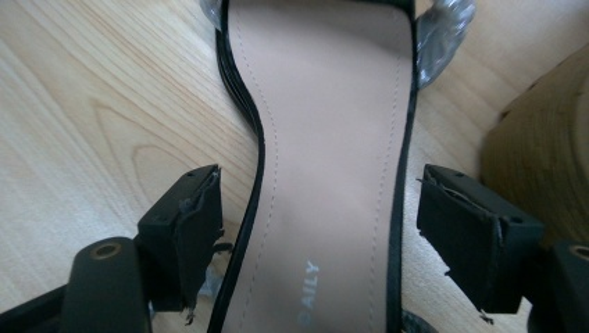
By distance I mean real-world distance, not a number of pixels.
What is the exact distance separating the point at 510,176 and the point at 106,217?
6.40 inches

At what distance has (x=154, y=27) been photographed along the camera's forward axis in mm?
142

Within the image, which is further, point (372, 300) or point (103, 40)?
point (103, 40)

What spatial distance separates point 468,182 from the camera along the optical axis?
0.264 ft

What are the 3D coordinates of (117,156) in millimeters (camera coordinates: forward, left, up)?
(133, 78, 4)

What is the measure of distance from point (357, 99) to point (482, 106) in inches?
2.46

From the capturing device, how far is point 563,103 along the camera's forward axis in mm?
95

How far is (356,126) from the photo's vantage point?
11.2 centimetres

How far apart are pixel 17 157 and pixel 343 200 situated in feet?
0.475

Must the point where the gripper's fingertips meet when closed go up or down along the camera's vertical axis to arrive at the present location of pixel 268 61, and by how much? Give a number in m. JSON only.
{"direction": "up", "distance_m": 0.048}

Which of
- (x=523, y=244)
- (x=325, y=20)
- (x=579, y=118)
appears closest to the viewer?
(x=523, y=244)

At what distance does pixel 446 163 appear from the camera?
13.1 cm

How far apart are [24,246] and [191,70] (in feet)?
0.343

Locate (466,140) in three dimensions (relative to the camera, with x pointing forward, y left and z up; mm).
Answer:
(132, -76, 11)

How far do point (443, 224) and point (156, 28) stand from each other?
0.146 m

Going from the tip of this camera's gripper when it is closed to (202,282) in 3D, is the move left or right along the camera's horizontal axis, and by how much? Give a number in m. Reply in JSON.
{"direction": "left", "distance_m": 0.033}

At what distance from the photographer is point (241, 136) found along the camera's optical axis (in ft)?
0.439

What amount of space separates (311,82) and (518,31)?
0.103 meters

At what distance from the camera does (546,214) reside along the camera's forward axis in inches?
3.86

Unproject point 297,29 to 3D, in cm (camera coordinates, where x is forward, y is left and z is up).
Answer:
(12.2, -0.2, 5.5)

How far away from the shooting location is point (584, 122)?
0.287 feet

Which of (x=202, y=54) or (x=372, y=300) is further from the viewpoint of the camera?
(x=202, y=54)

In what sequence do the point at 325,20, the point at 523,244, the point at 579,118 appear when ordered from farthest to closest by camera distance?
the point at 325,20
the point at 579,118
the point at 523,244

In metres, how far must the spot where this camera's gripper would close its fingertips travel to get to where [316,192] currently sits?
0.011

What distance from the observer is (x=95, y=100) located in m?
0.137

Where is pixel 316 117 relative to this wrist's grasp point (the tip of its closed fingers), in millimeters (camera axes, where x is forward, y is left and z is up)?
(3, 0, 25)

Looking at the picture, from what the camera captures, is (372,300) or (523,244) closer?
(523,244)
